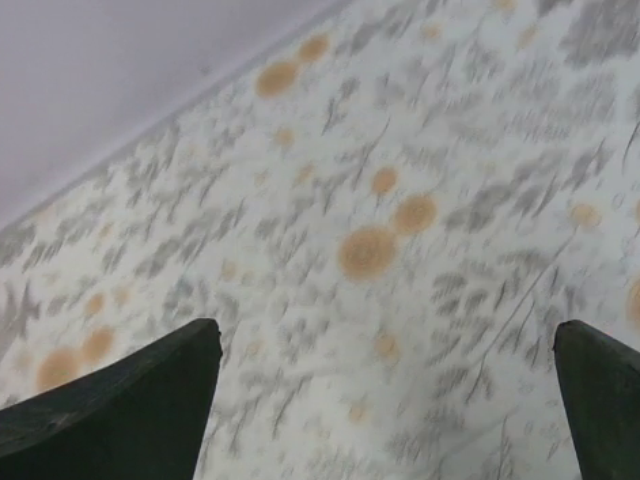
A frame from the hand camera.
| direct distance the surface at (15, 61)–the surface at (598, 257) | 460 mm |
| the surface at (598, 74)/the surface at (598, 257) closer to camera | the surface at (598, 257) |
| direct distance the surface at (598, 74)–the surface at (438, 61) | 117 mm |
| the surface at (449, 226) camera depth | 363 mm |
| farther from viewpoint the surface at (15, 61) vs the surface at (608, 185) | the surface at (15, 61) |
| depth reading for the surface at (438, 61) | 431 mm |
